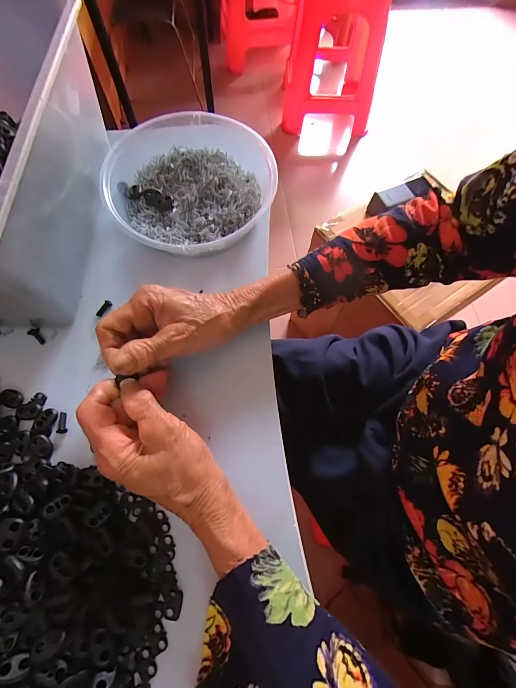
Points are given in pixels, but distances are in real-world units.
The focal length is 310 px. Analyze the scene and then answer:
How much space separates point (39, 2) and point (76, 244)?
212mm

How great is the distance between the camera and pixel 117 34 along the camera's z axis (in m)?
1.367

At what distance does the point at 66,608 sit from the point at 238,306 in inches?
9.87

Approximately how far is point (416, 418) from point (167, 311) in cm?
29.2

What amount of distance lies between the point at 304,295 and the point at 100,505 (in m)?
0.248

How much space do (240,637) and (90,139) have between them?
0.474 meters

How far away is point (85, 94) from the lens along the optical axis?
0.328 meters

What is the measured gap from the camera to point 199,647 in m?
0.224

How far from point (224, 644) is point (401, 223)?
0.370 metres

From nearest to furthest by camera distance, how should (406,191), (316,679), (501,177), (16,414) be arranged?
(316,679) < (501,177) < (16,414) < (406,191)

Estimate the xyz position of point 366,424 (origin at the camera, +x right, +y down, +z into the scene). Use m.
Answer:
(0.141, 0.104, 0.404)

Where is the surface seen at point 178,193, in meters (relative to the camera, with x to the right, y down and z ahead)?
(-0.096, -0.181, 0.374)

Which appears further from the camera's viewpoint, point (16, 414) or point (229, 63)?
point (229, 63)

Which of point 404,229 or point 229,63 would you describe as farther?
point 229,63

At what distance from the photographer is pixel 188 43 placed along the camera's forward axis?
1.355 metres

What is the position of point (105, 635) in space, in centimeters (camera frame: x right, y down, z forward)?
(-10.6, 20.2, 21.5)

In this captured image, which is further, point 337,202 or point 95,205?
point 337,202

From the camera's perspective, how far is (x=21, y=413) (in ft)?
0.934

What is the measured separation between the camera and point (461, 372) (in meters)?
0.331

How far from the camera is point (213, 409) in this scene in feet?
0.967

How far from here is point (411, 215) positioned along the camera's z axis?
0.296m

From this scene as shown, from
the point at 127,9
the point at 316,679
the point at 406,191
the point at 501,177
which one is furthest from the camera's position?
the point at 127,9

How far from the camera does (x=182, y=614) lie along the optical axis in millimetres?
234
